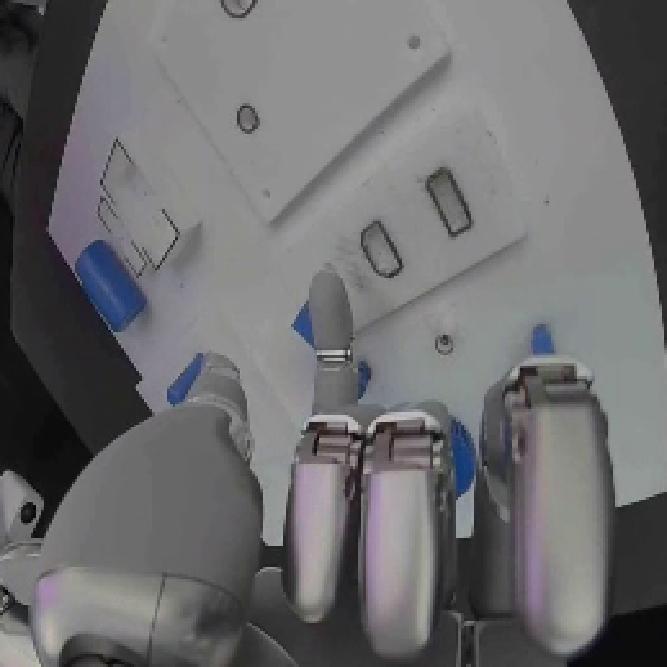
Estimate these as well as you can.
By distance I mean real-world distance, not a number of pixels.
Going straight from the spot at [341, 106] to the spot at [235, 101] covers 0.052 meters.
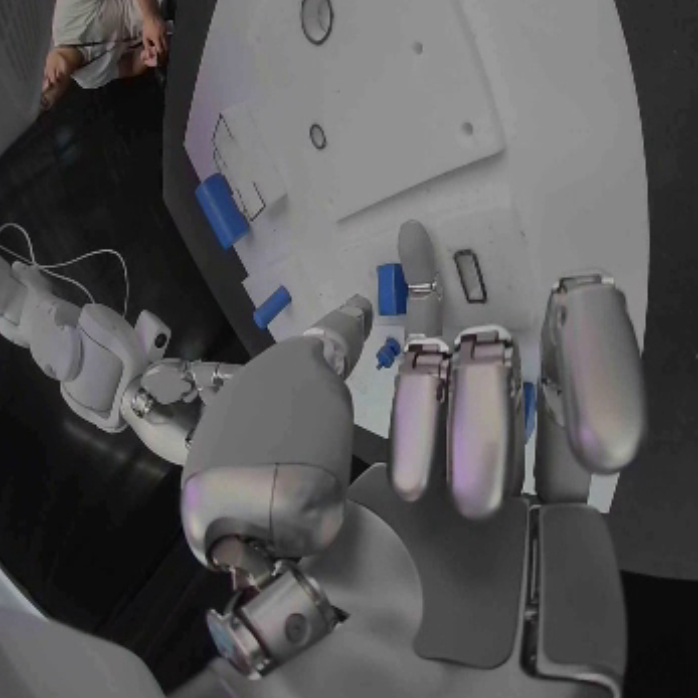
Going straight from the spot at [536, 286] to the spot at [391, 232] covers 0.072 meters.
